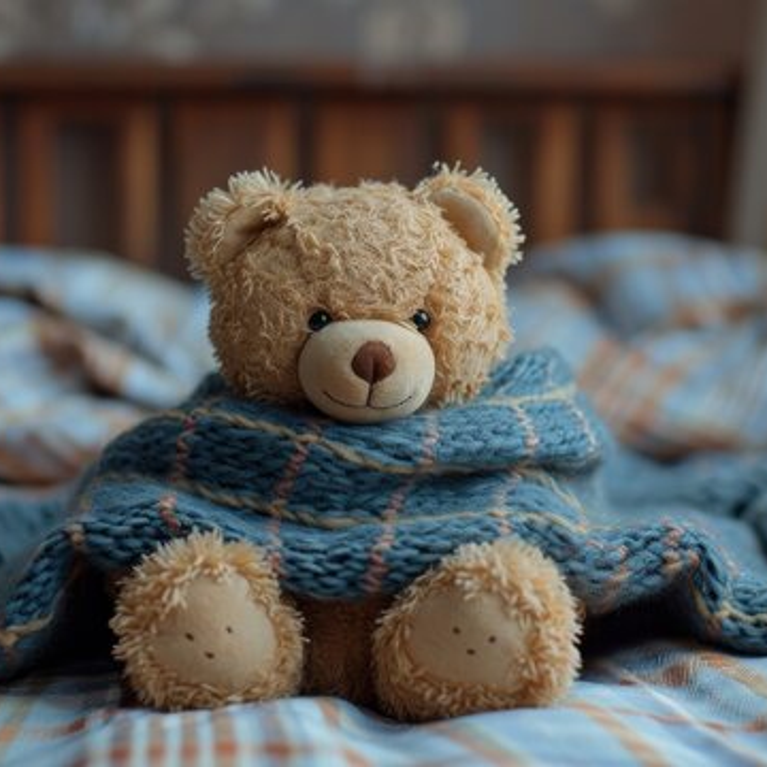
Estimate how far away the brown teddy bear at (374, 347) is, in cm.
70.1
